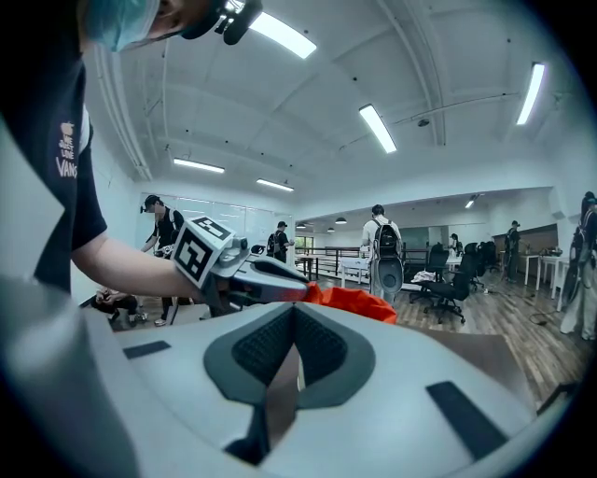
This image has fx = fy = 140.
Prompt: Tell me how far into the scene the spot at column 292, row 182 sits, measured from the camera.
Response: 5.48 m.

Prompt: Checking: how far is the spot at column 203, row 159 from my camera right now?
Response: 3.54 m.

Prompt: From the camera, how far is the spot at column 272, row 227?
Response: 5.47 m.

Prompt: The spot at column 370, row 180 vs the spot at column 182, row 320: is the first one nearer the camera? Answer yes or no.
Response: No.

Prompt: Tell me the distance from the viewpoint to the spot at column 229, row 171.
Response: 4.41 m.

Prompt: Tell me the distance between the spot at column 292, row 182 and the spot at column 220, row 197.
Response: 2.79 m.

